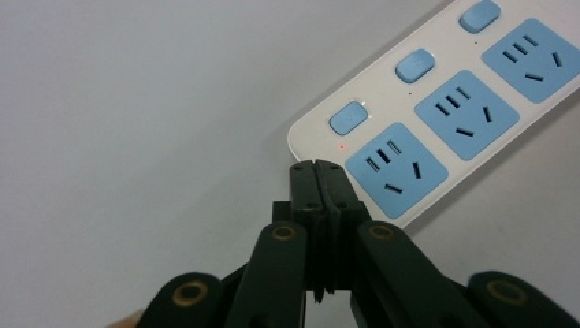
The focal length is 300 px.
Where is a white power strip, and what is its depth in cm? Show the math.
Position in the image: (322, 140)
Edge pixels: (403, 39), (495, 153)
Size in pixels = √((495 − 403)² + (153 − 39)²) = 146 px
Actual size ≈ 7.1 cm
Distance = focal length × actual size / size in pixels = 300 × 7.1 / 146 = 14.6 cm
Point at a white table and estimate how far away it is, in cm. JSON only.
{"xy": [137, 103], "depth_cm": 19.9}
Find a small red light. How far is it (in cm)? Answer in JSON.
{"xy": [341, 146], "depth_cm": 14.2}
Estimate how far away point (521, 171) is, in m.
0.15
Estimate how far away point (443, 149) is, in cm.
13.4
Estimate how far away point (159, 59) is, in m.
0.20
